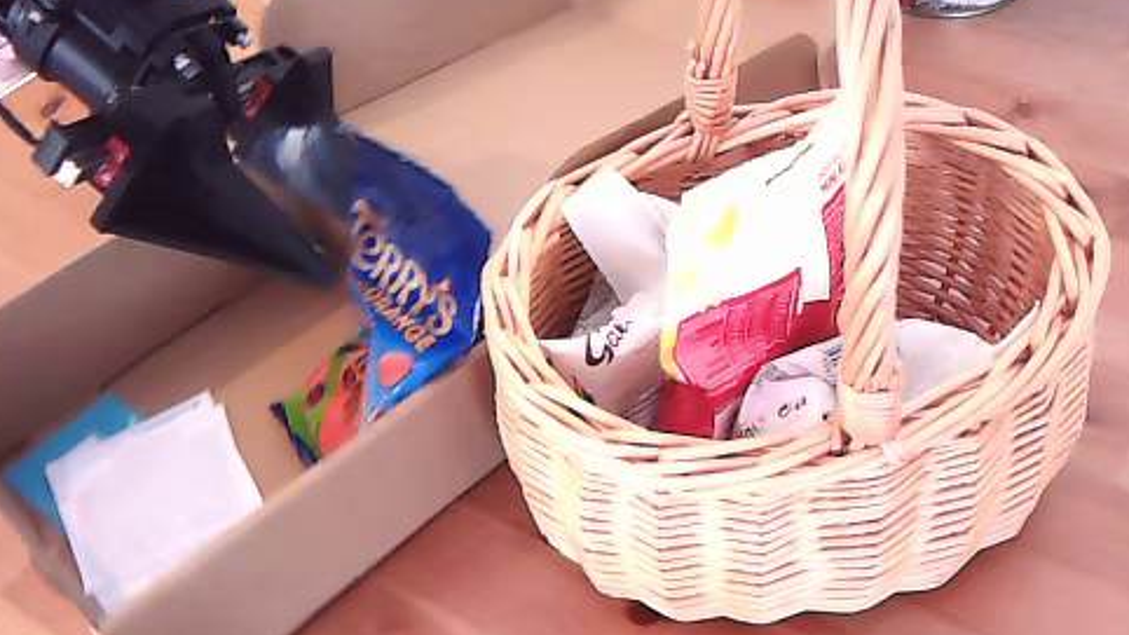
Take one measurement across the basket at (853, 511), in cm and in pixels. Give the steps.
Physical span ≈ 20.3 cm
Opposite edges: (601, 159), (1072, 449)
Span in the image = √((1072 - 601)² + (449 - 159)²) = 553 px
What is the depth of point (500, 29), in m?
0.600
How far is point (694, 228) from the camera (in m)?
0.318
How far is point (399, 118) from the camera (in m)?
0.551
